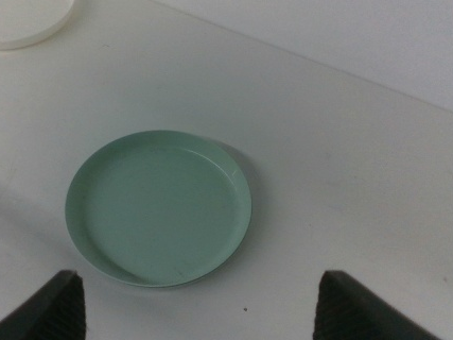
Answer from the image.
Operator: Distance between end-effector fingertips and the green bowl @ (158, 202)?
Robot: about 37.6 centimetres
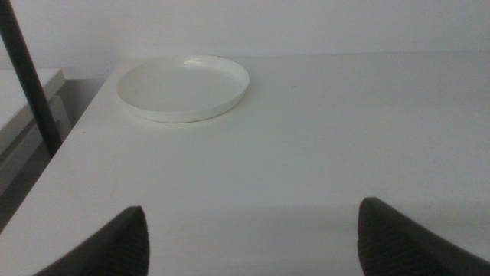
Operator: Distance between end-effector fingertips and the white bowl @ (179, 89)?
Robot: about 42.4 centimetres
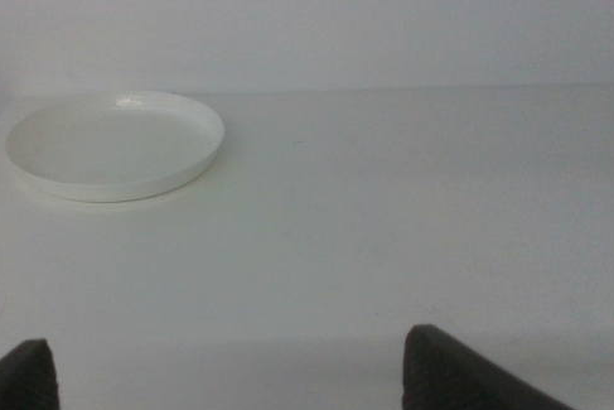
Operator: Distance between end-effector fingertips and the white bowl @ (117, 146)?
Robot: about 42.2 centimetres
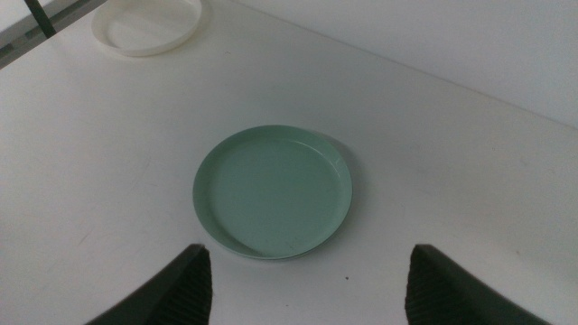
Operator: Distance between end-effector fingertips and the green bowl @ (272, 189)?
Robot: about 37.1 centimetres
